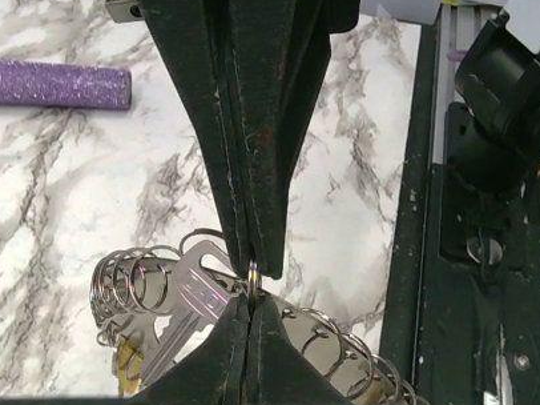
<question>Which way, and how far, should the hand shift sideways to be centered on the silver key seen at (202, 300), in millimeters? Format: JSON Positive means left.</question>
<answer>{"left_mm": 15}</answer>
